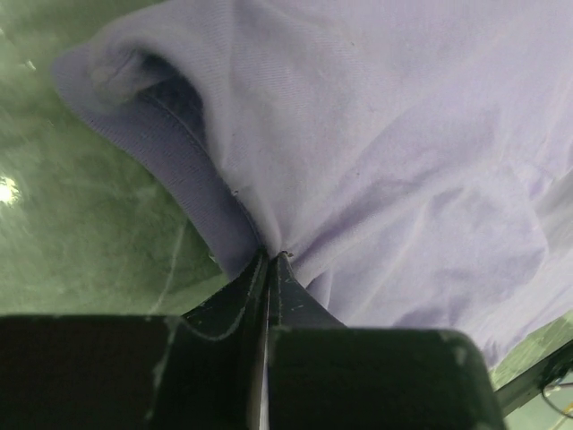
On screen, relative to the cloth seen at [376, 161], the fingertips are lower.
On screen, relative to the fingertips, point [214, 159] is higher.
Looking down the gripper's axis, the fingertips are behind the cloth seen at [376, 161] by 0.04 m.
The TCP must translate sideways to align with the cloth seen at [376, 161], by 0.05 m right.
